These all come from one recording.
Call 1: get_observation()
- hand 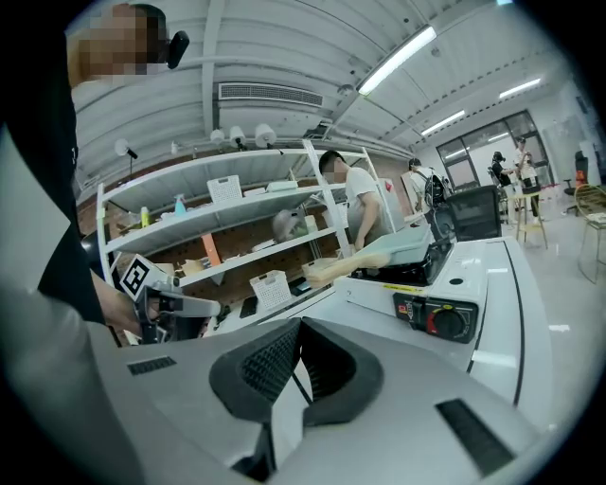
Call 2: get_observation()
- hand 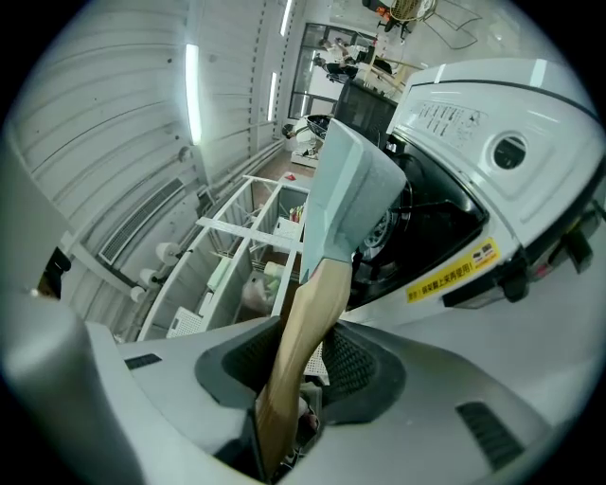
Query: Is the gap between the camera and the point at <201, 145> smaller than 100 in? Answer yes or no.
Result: Yes
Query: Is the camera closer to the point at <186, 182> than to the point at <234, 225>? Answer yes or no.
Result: No
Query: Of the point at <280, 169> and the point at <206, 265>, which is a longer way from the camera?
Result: The point at <280, 169>
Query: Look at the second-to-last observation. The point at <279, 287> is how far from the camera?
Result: Around 39.2 in
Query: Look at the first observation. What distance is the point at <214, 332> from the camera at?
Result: Around 29.9 in
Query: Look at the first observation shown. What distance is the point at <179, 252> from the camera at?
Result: Around 48.2 in
